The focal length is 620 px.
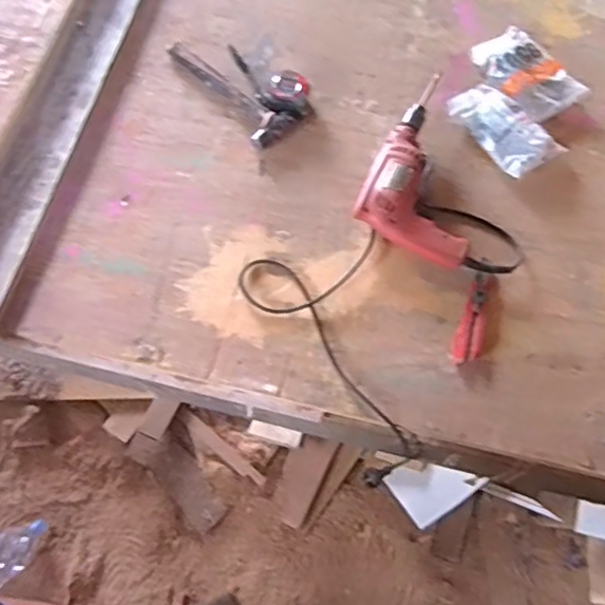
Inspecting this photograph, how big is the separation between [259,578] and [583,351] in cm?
98.1

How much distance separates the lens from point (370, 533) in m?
1.48

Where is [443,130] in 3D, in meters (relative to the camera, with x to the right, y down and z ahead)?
(0.222, -0.271, 0.984)

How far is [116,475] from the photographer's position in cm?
150.3

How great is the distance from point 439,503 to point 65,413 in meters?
0.94

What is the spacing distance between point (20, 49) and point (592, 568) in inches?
61.25

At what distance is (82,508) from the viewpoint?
1492 mm

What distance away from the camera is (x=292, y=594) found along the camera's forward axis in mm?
1448

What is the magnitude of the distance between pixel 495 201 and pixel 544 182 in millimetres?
96

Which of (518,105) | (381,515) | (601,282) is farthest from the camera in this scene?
(381,515)

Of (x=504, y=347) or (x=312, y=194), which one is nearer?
(x=504, y=347)

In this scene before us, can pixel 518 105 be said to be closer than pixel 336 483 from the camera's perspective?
Yes

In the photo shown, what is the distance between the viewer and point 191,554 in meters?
1.47

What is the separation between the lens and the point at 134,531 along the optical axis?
1473mm

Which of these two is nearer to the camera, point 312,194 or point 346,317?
point 346,317

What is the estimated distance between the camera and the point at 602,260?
0.90 metres

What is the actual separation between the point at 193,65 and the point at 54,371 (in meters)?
0.90

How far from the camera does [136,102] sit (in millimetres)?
962

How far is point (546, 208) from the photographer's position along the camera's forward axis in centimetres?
93.4

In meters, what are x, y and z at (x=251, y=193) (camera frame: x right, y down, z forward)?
(-0.076, -0.161, 0.916)

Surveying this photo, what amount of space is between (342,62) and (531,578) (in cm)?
126.6

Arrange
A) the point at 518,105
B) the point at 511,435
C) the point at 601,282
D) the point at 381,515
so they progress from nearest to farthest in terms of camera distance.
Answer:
the point at 511,435, the point at 601,282, the point at 518,105, the point at 381,515

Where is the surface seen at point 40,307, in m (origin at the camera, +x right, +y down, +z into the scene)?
(-0.354, 0.008, 0.820)
